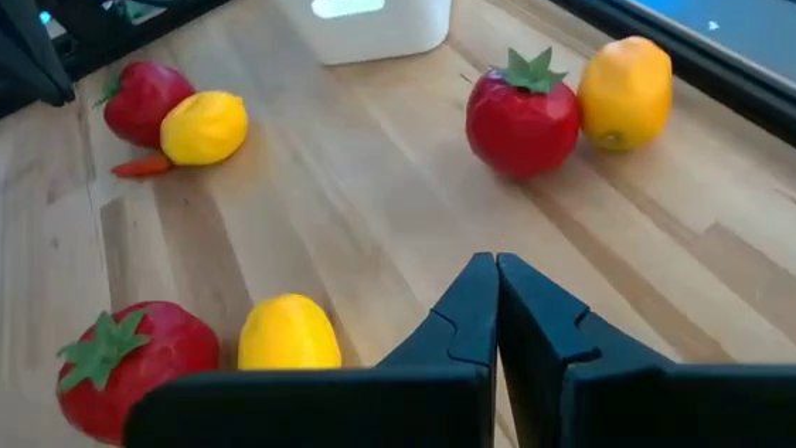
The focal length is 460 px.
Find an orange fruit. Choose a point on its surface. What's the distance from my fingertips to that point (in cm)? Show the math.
Where the fingertips would meet: at (502, 272), depth ≈ 10.9 cm
Orange fruit: at (628, 87), depth ≈ 25.5 cm
Ahead = object depth - fingertip depth = 25.5 - 10.9 = 14.6 cm
Right of the fingertips ≈ 8.4 cm
Down from the fingertips ≈ -7.8 cm
Straight-line distance = sqrt(ahead^2 + right^2 + down^2) = sqrt(14.6^2 + 8.4^2 + (-7.8)^2) = 18.6 cm
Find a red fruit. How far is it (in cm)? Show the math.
Position in the image: (523, 116)
Edge pixels: (524, 57), (524, 177)
Apparent size = 177 - 57 = 120 px
Physical size ≈ 7.0 cm
Depth = focal length * physical size / apparent size = 460 * 7.0 / 120 = 26.8 cm
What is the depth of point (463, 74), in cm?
36.7
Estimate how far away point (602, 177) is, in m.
0.285
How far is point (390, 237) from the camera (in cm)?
29.3
